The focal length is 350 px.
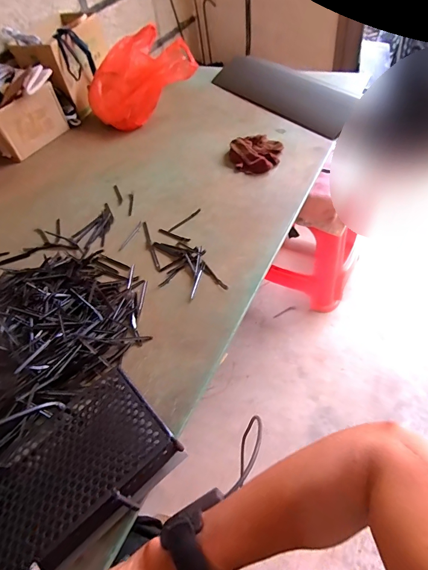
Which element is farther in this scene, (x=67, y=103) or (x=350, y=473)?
(x=67, y=103)

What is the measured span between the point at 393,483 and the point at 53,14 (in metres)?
1.744

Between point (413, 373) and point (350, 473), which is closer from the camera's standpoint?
point (350, 473)

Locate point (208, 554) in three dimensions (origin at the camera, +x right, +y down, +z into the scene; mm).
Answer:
(-4, 210, 272)

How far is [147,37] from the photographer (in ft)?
3.900

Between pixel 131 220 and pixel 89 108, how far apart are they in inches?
26.35

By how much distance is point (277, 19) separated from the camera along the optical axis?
1.733 metres

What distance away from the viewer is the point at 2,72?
115.0cm

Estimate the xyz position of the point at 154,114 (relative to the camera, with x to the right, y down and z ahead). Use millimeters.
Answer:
(-211, -601, 1226)

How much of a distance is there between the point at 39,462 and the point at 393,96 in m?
1.386

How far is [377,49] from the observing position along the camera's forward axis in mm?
1784

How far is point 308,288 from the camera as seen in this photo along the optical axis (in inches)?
47.53

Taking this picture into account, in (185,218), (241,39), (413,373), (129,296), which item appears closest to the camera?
(129,296)

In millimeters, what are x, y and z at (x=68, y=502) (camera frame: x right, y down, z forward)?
(-168, 252, 403)

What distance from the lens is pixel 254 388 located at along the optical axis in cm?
111.8

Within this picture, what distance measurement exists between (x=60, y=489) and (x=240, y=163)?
0.798m

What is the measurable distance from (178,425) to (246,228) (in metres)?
0.430

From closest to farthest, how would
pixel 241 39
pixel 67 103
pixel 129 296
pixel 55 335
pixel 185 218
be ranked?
pixel 55 335
pixel 129 296
pixel 185 218
pixel 67 103
pixel 241 39

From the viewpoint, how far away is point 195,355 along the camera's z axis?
1.942 ft

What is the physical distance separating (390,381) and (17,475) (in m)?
1.010

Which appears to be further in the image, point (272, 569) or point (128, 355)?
point (272, 569)

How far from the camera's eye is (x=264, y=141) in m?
0.934

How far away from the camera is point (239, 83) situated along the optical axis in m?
1.331
